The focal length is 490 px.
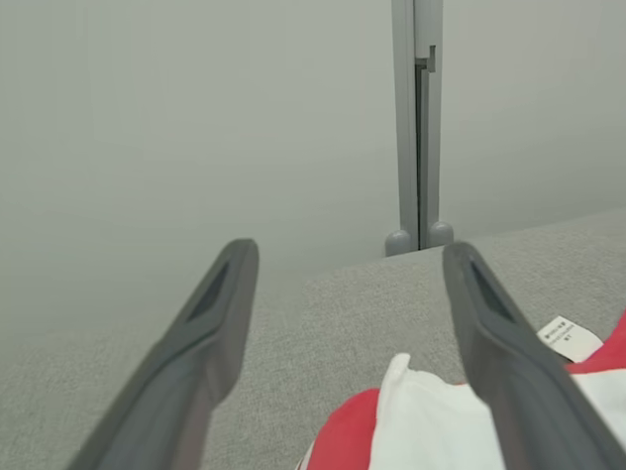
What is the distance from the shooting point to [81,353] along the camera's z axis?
1.183 ft

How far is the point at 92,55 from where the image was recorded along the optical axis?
1.817 ft

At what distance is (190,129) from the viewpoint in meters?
0.606

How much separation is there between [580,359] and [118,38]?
54.9cm

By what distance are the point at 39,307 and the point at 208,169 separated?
0.954 feet

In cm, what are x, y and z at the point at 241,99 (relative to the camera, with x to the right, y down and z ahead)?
(-8.7, -16.5, 60.2)

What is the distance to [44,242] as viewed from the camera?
2.084 feet

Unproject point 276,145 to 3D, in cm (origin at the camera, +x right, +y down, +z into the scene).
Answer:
(-4.6, -11.6, 63.3)

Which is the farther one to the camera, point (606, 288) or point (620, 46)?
point (620, 46)

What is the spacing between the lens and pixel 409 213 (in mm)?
712

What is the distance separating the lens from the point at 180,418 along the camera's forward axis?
0.071 metres

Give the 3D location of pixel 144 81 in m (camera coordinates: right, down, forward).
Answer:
(-0.193, -0.176, 0.574)

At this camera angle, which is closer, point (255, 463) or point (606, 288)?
point (255, 463)

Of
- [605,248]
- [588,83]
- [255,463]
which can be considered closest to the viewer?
[255,463]

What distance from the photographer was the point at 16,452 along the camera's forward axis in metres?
0.278

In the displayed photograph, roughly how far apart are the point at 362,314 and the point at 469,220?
1.485 feet

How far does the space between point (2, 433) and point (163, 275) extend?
39.2 centimetres

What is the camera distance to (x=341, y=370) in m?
0.292

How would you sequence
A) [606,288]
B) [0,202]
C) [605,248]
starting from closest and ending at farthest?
1. [606,288]
2. [605,248]
3. [0,202]

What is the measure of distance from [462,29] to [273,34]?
0.244 metres

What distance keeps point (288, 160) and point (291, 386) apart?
403mm

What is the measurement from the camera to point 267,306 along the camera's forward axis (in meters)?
0.377

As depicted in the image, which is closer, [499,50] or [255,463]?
[255,463]
